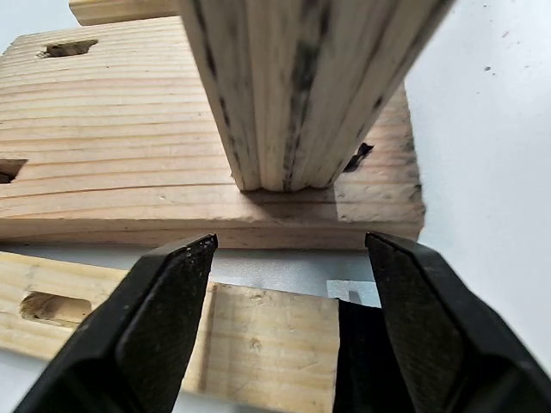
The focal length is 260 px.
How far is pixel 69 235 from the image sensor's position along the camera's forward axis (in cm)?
12.0

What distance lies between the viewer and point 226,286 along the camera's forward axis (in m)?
0.103

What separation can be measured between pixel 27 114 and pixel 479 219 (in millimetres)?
230

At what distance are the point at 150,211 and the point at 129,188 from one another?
16 millimetres

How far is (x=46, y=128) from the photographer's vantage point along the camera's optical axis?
13.0 centimetres

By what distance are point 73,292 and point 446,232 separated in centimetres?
15.8

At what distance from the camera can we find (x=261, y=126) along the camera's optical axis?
0.068 meters

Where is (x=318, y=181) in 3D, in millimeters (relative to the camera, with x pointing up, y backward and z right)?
(16, -99, 14)

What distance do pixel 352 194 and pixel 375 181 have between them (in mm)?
11

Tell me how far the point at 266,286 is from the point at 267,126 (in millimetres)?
71

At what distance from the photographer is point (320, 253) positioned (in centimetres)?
11.9

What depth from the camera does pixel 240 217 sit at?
4.05 inches

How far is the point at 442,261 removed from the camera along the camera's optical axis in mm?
67

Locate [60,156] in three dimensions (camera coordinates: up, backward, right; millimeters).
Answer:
(31, -122, -104)

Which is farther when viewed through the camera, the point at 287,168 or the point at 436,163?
the point at 436,163

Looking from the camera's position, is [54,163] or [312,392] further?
[54,163]

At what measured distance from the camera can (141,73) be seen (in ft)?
0.469

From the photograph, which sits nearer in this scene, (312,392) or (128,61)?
(312,392)

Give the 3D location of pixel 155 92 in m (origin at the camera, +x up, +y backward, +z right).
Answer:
(0.068, -0.136, -0.066)

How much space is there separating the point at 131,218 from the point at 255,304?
2.40 inches

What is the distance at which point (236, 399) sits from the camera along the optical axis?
87 millimetres
